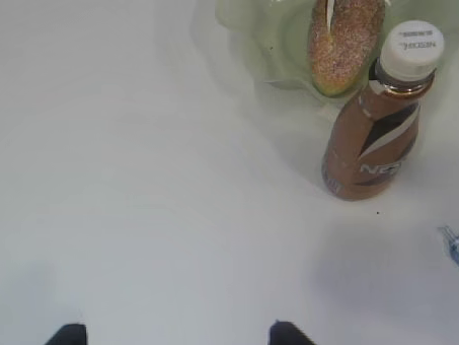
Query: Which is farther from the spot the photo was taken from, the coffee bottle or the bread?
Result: the bread
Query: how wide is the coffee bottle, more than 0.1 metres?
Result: no
